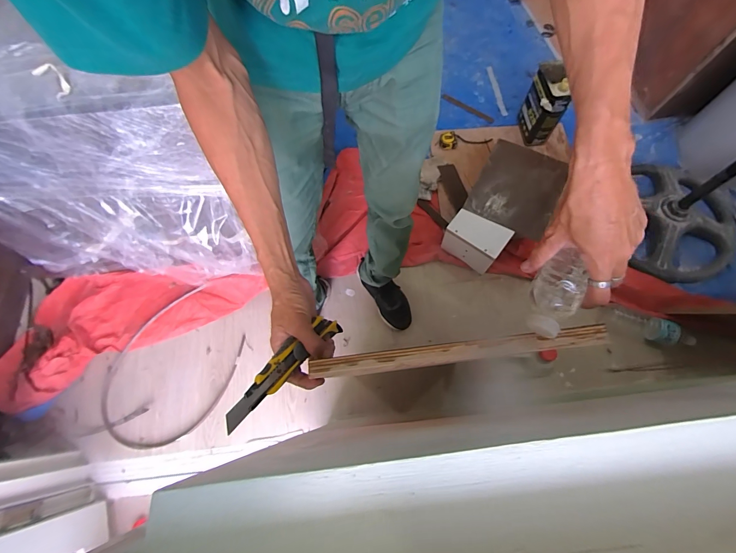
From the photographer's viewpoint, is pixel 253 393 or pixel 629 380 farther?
pixel 629 380

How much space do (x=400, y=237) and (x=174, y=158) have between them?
0.541m

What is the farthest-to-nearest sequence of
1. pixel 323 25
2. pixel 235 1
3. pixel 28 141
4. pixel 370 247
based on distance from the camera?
pixel 370 247
pixel 28 141
pixel 235 1
pixel 323 25

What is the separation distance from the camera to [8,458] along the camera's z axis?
994 millimetres

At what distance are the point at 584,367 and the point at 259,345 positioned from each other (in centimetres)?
107.7

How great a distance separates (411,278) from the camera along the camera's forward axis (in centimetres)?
117.2

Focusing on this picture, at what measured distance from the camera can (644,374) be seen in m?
1.061

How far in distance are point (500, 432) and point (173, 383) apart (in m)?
1.049

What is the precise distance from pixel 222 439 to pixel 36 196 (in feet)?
2.642

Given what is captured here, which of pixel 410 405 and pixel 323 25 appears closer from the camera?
pixel 323 25

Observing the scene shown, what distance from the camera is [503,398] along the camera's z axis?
104.7cm

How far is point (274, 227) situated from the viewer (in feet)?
1.353

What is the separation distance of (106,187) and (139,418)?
0.754m

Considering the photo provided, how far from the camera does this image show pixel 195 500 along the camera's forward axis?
0.194m

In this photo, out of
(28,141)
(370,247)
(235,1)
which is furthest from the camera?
(370,247)

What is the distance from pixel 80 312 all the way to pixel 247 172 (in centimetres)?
116.3

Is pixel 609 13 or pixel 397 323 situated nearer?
pixel 609 13

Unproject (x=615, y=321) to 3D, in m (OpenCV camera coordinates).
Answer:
(0.827, 0.149, 1.111)

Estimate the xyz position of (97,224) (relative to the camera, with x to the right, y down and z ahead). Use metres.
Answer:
(-0.617, -0.119, 0.757)

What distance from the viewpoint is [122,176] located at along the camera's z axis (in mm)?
649

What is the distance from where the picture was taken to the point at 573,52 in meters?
0.303

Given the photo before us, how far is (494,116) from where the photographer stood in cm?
143.1

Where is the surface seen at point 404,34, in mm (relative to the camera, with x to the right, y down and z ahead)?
(46, -304, 419)
